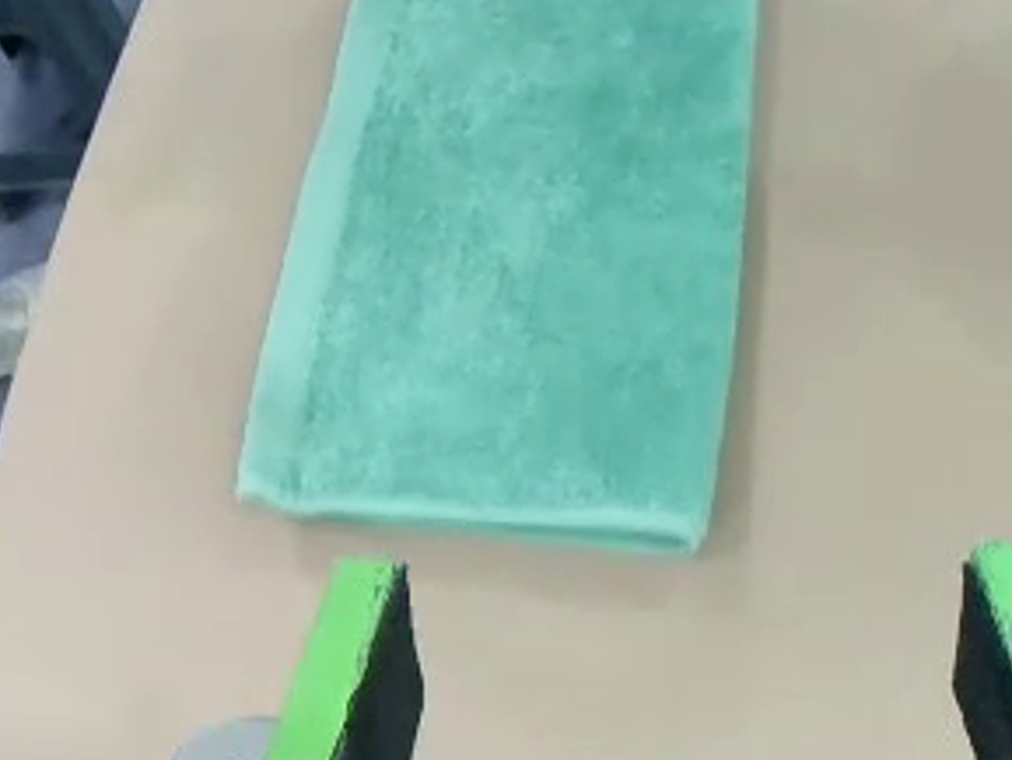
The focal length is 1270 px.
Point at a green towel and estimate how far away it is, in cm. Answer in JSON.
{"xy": [498, 348], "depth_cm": 46.7}
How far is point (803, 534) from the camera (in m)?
0.437
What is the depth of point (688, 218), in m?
0.492
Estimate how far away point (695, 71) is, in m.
0.526
